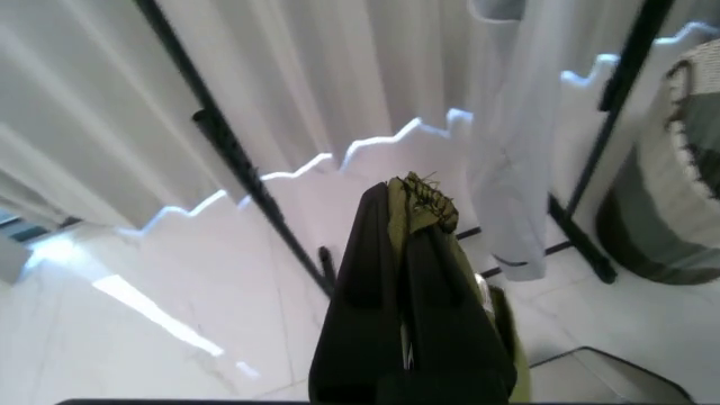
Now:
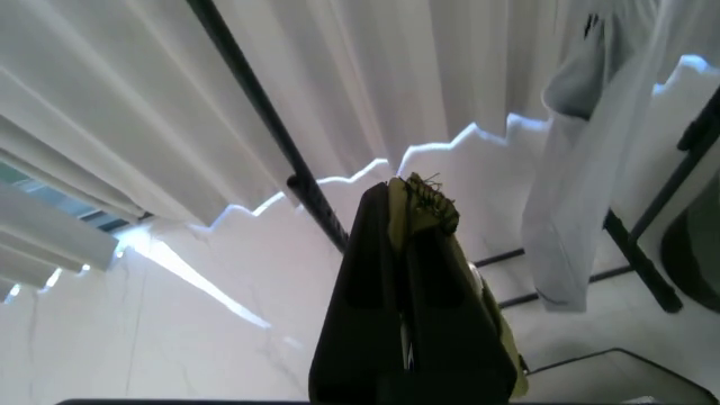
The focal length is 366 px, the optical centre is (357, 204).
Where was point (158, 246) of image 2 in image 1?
[79, 255]
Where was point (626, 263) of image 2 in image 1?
[565, 239]
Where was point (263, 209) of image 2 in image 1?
[202, 209]
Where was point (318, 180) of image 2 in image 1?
[262, 177]
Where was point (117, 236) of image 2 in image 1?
[32, 246]
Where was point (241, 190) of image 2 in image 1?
[177, 189]
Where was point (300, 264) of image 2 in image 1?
[240, 263]
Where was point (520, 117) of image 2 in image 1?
[461, 112]
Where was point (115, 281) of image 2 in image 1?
[25, 296]
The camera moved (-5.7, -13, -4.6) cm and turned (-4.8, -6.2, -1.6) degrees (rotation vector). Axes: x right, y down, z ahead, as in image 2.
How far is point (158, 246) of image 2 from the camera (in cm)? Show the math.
Same point in image 1: (79, 255)
Lens distortion: small
Corrected for the turn = (79, 255) rotated by (4.8, 6.2, 1.6) degrees = (138, 215)
Disparity in y = 215 - 246 = -31 px
Pixels from centre = 215 - 204 = 11 px
Depth = (focal length * move down - pixels from centre * move ahead) / disparity = (366 * (-13) - 11 * (-4.6)) / (-31) = (-4758 - (-50.6)) / (-31) = -4707.4 / (-31) = 151.9 cm
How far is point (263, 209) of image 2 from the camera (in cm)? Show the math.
Same point in image 1: (202, 209)
Lens distortion: small
Corrected for the turn = (202, 209) rotated by (4.8, 6.2, 1.6) degrees = (247, 175)
Disparity in y = 175 - 209 = -34 px
Pixels from centre = 175 - 204 = -29 px
Depth = (focal length * move down - pixels from centre * move ahead) / disparity = (366 * (-13) - (-29) * (-4.6)) / (-34) = (-4758 - 133.4) / (-34) = -4891.4 / (-34) = 143.9 cm
